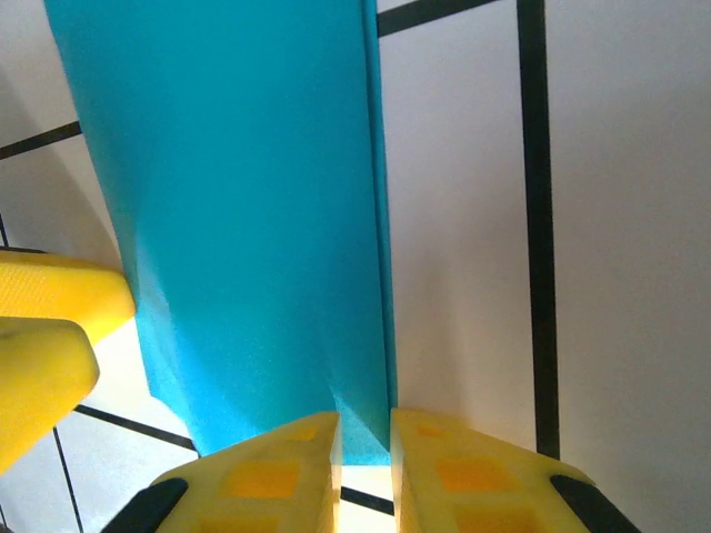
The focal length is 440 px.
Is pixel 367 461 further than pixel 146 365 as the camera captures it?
No

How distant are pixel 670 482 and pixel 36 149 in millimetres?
192

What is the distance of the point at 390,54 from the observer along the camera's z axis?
7.7 centimetres

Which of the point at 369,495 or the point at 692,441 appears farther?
the point at 369,495

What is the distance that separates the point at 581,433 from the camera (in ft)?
0.24

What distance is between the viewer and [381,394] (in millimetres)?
92

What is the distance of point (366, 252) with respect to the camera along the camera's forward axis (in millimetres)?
86

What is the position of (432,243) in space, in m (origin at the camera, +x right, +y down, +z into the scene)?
(0.014, -0.005, 0.081)

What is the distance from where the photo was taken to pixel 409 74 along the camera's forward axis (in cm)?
7.6

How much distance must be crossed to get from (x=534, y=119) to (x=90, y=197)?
130 millimetres

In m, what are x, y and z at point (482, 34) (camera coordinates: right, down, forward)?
(0.020, -0.037, 0.069)

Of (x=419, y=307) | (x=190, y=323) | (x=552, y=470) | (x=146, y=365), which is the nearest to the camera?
(x=552, y=470)

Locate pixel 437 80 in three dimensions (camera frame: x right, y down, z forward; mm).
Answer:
(14, -32, 74)

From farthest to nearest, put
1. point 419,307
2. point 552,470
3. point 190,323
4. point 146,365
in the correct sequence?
point 146,365 → point 190,323 → point 419,307 → point 552,470

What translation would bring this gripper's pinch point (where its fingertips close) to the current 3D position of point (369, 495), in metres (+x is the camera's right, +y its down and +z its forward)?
(0.001, 0.019, 0.010)

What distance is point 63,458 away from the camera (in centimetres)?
19.3

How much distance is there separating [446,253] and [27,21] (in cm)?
14.7

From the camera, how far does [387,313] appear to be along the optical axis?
8.9 cm

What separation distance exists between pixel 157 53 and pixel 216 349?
0.07 metres

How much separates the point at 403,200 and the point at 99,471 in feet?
0.58

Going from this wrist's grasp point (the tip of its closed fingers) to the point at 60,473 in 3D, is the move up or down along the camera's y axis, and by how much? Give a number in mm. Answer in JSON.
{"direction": "down", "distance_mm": 58}

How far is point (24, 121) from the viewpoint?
147 millimetres

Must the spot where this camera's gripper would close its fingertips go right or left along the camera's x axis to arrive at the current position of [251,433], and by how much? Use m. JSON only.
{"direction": "left", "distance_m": 0.029}

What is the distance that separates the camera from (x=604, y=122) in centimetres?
6.3

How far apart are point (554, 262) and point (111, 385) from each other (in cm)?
15.3

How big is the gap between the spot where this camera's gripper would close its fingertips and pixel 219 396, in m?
0.05

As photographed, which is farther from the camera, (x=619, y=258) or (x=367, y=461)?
(x=367, y=461)
